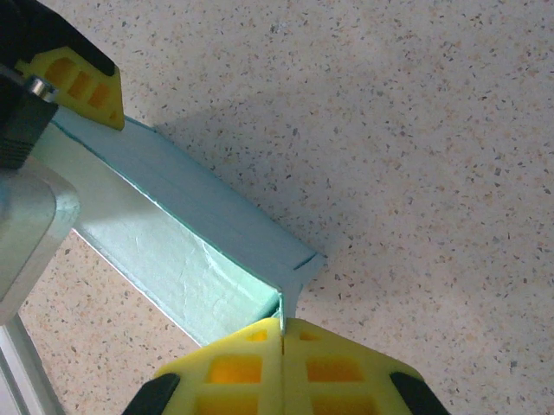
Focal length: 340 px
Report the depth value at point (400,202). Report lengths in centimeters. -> approx. 20.8 centimeters
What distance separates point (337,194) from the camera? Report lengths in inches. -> approx. 8.5 inches
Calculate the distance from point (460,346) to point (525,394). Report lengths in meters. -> approx. 0.042 meters
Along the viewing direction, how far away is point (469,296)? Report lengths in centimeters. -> approx. 19.9 centimeters
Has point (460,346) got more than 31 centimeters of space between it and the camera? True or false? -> false
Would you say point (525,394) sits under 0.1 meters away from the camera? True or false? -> false
